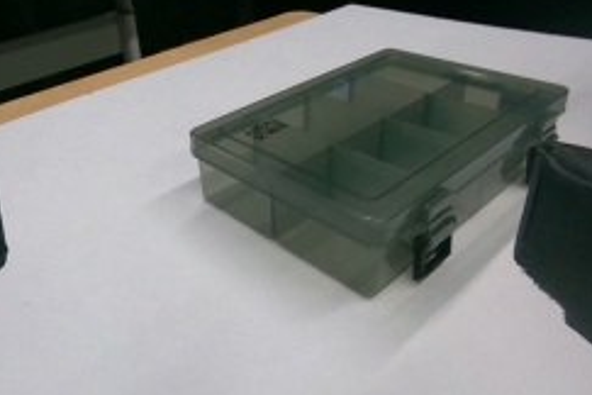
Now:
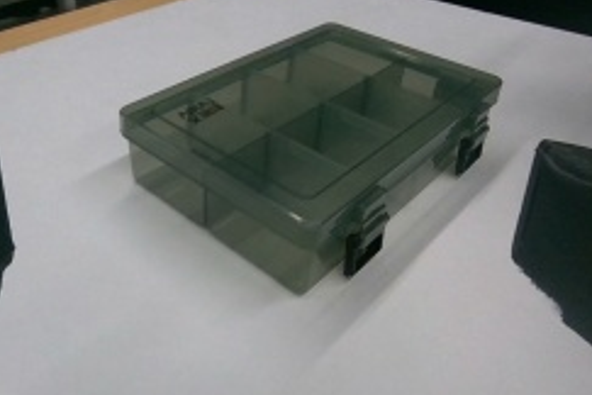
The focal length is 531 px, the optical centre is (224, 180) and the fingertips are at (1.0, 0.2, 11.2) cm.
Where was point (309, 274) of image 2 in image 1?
[378, 278]
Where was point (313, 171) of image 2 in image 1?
[376, 177]
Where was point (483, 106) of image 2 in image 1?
[549, 113]
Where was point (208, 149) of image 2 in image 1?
[275, 161]
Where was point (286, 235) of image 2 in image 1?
[353, 235]
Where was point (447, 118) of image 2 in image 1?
[511, 125]
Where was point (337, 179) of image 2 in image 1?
[401, 182]
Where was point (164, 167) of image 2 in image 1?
[234, 184]
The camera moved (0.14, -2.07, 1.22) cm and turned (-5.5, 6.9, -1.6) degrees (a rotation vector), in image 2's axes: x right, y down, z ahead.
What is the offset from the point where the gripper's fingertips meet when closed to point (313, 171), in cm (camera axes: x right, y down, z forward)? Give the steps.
Same point in image 1: (376, 177)
Lens distortion: small
With the camera's turn undone = (376, 177) rotated by (5.5, -6.9, 1.6) degrees = (310, 130)
Shift in y = 130 - 171 = -41 px
Pixels from centre = 130 - 180 = -50 px
Depth = (focal length * move down - pixels from centre * move ahead) / shift = (531 * (-2.07) - (-50) * 1.22) / (-41) = (-1099.17 - (-61)) / (-41) = -1038.17 / (-41) = 25.3 cm
Right of the camera = (x - centre x) * depth / focal length = (313 - 224) * 25.3 / 531 = 4.2 cm
Down from the camera = (y - centre y) * depth / focal length = (171 - 180) * 25.3 / 531 = -0.4 cm
From the fingertips = (right, down, depth) - fingertips = (4.2, -0.4, 25.3) - (1.0, 0.2, 11.2) = (3.2, -0.6, 14.1) cm
Between the fingers? no
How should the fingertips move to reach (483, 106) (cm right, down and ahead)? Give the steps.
Same point in image 1: (549, 113)
Lens distortion: small
With the camera's turn undone = (549, 113) rotated by (5.5, -6.9, 1.6) degrees = (473, 74)
Shift in y = 74 - 106 = -32 px
Pixels from centre = 74 - 180 = -106 px
Depth = (focal length * move down - pixels from centre * move ahead) / shift = (531 * (-2.07) - (-106) * 1.22) / (-32) = (-1099.17 - (-129.32)) / (-32) = -969.85 / (-32) = 30.3 cm
Right of the camera = (x - centre x) * depth / focal length = (483 - 224) * 30.3 / 531 = 14.8 cm
Down from the camera = (y - centre y) * depth / focal length = (106 - 180) * 30.3 / 531 = -4.2 cm
From the fingertips = (right, down, depth) - fingertips = (14.8, -4.2, 30.3) - (1.0, 0.2, 11.2) = (13.8, -4.4, 19.1) cm
Between the fingers? no
